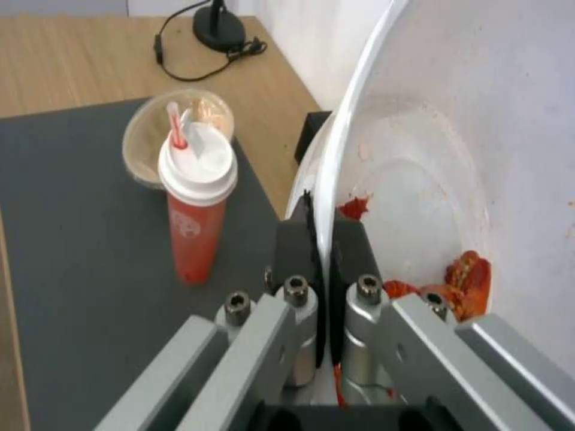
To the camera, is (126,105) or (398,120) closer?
(398,120)

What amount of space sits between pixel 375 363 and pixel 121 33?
83.1 centimetres

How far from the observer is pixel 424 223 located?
0.210m

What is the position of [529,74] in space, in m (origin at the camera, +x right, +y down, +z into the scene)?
(0.151, -0.066, 0.181)

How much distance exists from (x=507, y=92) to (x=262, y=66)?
72.0cm

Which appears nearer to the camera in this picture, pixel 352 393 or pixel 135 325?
pixel 352 393

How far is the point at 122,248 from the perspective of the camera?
457 millimetres

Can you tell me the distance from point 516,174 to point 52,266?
1.798 ft

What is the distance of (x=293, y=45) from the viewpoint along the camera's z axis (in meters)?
0.868

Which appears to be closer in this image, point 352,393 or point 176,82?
point 352,393

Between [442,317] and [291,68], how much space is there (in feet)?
2.821

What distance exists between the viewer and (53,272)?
410 millimetres

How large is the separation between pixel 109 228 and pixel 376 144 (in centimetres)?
44.3

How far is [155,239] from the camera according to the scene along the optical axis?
1.578 feet

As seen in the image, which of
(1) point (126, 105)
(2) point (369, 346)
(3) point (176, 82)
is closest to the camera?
(2) point (369, 346)

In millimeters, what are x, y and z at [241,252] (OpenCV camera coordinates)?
(-84, 51, 519)

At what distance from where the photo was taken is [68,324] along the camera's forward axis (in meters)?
0.387

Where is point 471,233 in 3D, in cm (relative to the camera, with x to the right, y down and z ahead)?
(13.8, 1.1, 21.8)

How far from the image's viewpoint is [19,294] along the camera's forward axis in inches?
15.21

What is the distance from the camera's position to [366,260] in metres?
0.103

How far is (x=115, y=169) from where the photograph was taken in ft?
1.699

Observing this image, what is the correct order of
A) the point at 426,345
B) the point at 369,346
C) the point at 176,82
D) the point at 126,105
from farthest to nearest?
the point at 176,82
the point at 126,105
the point at 369,346
the point at 426,345
